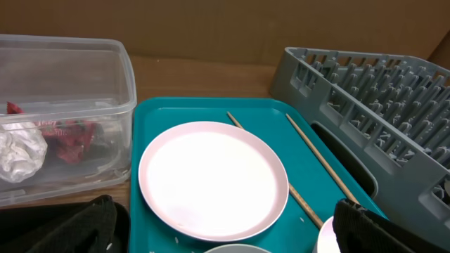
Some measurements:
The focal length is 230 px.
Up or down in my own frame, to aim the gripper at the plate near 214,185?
down
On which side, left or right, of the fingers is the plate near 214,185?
left
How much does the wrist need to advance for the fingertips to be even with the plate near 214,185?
15.4 cm
